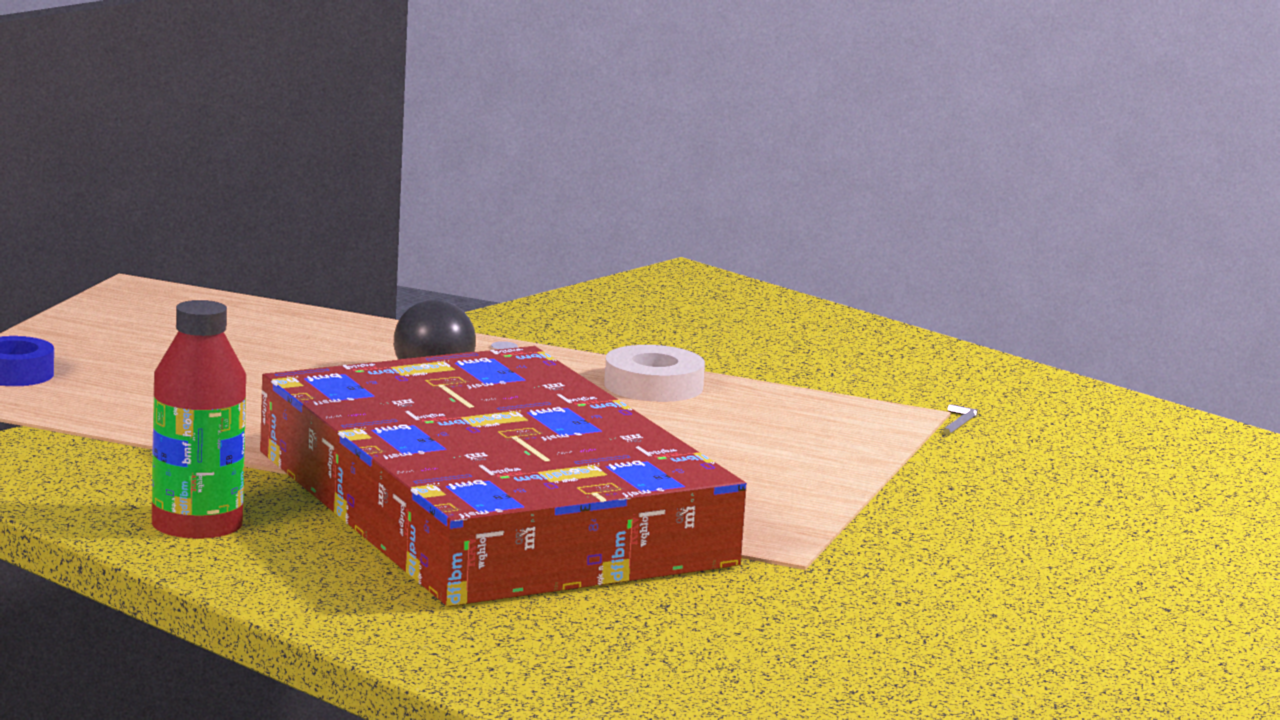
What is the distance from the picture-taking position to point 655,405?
232.5 cm

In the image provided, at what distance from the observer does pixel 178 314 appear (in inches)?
79.41

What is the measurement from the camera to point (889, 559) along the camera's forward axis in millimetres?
2075

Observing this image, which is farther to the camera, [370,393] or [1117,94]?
[1117,94]

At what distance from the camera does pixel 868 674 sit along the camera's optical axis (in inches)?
74.84

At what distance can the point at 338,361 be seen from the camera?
2.376 meters

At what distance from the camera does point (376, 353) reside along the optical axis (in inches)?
94.43

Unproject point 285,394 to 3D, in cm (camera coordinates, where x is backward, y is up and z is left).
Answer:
(-213.8, -2.2, 22.1)

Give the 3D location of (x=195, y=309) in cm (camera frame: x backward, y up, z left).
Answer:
(-201.9, 3.0, 26.2)

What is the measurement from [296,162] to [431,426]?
0.756 meters

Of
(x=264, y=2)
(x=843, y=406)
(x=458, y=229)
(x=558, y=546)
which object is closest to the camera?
(x=558, y=546)

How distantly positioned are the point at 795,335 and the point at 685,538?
511mm

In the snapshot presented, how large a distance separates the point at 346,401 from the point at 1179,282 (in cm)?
254.9

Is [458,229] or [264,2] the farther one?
[458,229]

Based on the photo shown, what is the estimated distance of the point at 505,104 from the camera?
4.796m

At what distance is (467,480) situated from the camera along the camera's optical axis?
200.1cm

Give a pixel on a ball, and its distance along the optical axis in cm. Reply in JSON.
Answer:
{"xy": [433, 331], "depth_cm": 231.2}

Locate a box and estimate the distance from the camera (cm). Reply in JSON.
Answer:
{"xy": [500, 473], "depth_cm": 201.6}

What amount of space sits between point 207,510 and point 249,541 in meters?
0.031
